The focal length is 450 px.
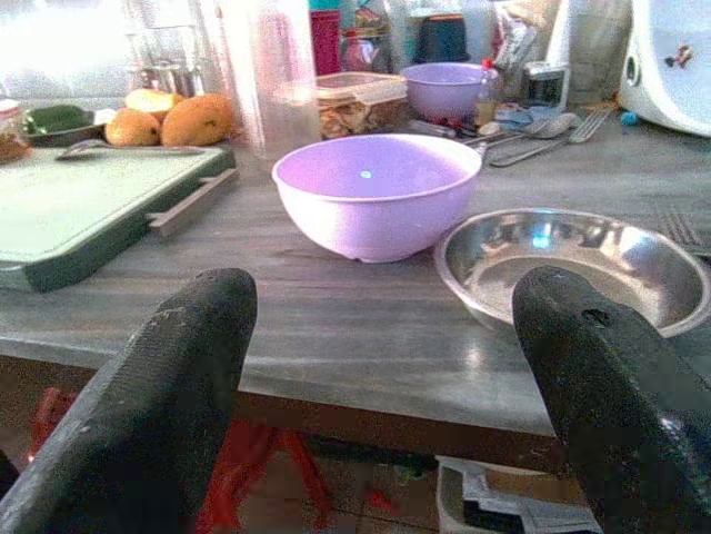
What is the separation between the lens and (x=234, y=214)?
1.320ft

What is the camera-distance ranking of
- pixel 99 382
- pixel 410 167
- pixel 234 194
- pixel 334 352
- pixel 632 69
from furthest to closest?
pixel 632 69 → pixel 234 194 → pixel 410 167 → pixel 334 352 → pixel 99 382

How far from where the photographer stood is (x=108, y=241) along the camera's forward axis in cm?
33.9

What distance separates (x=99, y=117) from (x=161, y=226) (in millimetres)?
483

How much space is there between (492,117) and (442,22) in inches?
8.73

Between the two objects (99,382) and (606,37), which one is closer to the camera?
(99,382)

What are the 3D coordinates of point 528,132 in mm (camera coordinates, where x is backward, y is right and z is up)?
(-558, 210, 164)

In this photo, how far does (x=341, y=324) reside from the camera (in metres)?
0.256

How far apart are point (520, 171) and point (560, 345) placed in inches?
16.08

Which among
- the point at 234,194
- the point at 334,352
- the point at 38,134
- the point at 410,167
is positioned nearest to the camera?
the point at 334,352

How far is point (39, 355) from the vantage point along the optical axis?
0.864 ft

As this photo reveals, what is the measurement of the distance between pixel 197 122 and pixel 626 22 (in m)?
0.619

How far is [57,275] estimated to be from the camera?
0.306m

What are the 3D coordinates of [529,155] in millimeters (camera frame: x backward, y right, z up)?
(-493, 186, 120)

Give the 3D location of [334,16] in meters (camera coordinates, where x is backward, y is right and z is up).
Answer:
(-0.671, -0.036, 0.372)

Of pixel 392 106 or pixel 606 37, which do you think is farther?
pixel 606 37

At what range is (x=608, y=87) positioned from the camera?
0.690 metres

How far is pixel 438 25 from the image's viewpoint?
69.8cm

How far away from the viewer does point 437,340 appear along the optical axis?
0.240m

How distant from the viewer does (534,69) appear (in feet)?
2.077

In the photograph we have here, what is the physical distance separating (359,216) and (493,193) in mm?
201

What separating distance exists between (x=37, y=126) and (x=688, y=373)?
0.792 metres

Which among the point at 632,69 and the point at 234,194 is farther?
the point at 632,69
